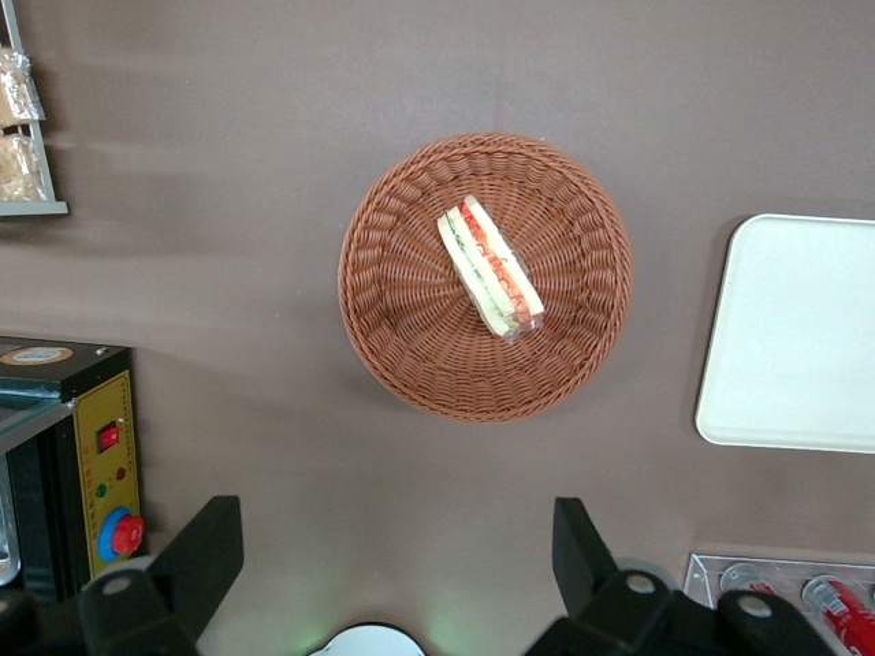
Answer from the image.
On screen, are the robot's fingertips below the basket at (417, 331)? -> Yes.
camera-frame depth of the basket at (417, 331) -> 0.589 m.
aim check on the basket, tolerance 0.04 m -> Yes.
